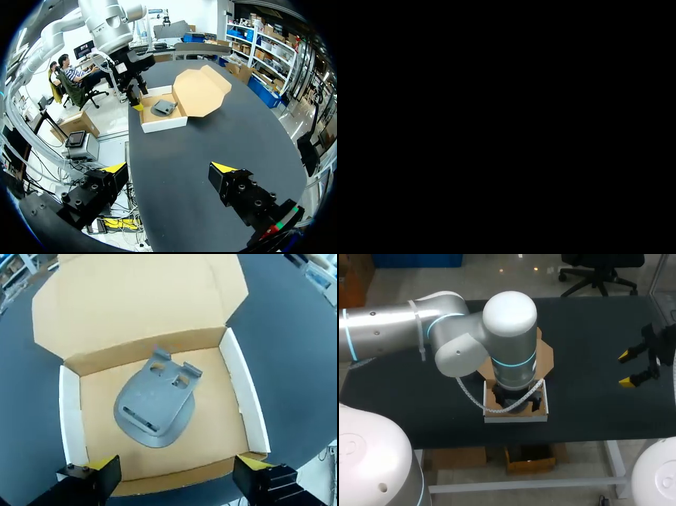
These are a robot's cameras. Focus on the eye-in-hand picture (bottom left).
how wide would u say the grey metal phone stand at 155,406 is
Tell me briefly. That'd be about 8.5 cm.
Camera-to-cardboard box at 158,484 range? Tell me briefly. Depth: 14.5 cm.
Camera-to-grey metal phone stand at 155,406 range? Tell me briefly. About 16.8 cm from the camera.
